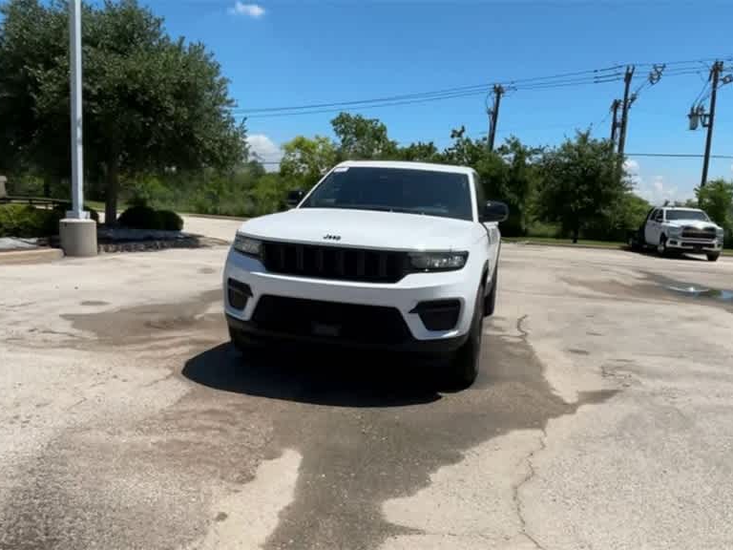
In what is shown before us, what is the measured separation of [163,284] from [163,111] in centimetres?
731

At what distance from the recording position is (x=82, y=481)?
3.10m

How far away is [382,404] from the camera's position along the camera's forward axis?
14.6 ft

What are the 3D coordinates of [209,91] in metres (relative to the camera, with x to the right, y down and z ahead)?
(-4.19, -4.91, 16.84)

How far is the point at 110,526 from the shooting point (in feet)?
8.90

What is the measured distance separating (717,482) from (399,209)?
3215 millimetres

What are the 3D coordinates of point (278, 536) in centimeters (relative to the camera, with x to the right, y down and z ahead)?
(-38, 113, 273)

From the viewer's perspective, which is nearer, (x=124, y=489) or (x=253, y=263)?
(x=124, y=489)

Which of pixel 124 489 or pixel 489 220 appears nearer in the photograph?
pixel 124 489

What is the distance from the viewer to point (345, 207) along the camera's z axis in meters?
5.70

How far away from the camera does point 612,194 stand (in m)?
32.1

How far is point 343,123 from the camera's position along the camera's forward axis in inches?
1761

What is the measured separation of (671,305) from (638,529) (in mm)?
8182

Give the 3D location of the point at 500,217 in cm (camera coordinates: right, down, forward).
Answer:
(127, -55, 603)

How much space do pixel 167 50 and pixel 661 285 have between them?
1329 centimetres

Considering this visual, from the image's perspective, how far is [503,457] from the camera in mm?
3684

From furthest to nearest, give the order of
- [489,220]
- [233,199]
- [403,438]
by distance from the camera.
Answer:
[233,199] → [489,220] → [403,438]

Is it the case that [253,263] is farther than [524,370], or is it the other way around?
[524,370]

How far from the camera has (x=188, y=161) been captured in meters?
16.9

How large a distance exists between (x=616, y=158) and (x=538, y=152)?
4217mm

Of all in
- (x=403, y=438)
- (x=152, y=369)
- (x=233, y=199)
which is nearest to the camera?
(x=403, y=438)

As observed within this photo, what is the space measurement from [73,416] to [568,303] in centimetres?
783

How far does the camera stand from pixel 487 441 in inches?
154
